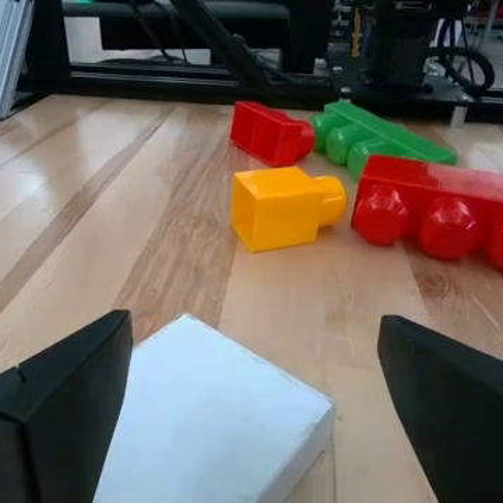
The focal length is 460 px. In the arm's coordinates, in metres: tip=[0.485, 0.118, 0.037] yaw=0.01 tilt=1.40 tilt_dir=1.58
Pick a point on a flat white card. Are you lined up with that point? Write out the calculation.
Flat white card: pixel (203, 418)
Spot straight below the gripper: (253, 418)
Offset right in the picture ≈ -0.014 m
Offset up in the picture ≈ 0.000 m
Picture right, in the arm's axes = (cos(yaw), sin(yaw)) = (cos(0.01), sin(0.01)) = (1.000, 0.010)
Picture up, in the arm's axes = (-sin(yaw), cos(yaw)) = (-0.010, 1.000)
Move = offset right · picture right + offset up · picture up = -0.014 · (1.000, 0.010) + 0.000 · (-0.010, 1.000) = (-0.014, 0.000) m
Target = tip + move = (0.485, 0.118) + (-0.014, 0.000) = (0.471, 0.118) m
Distance to move = √((-0.014)² + 0.000²) = 0.014 m
Lined up (within 0.02 m)? 0.014 < 0.02, so yes
